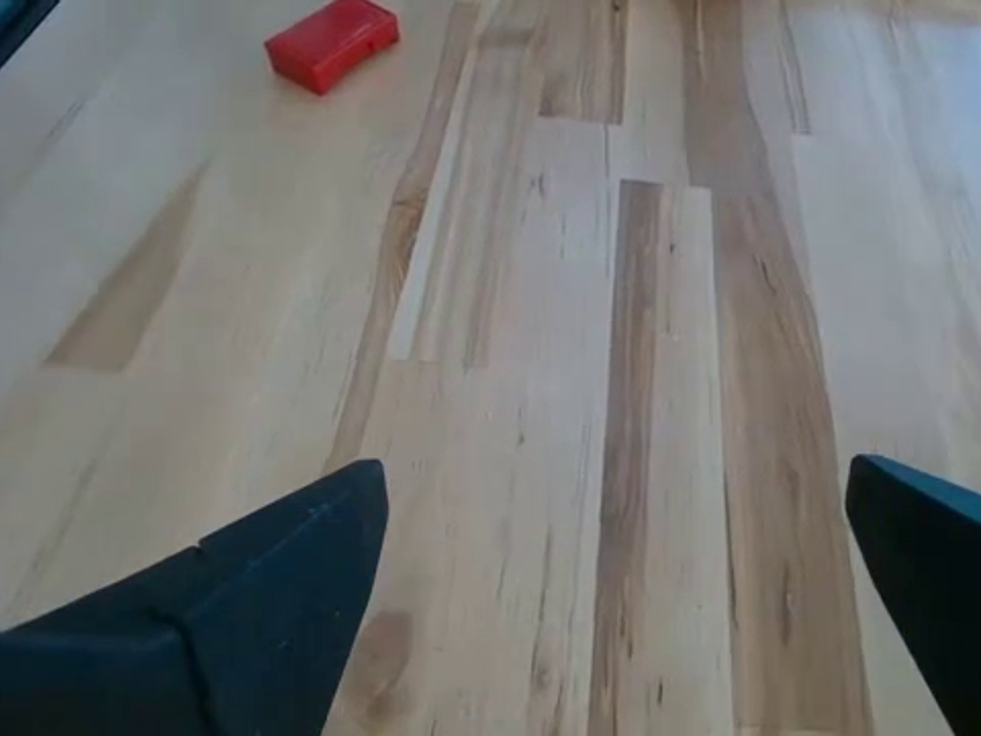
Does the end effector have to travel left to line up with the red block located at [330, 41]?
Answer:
yes
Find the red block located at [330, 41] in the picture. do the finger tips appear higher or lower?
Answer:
lower
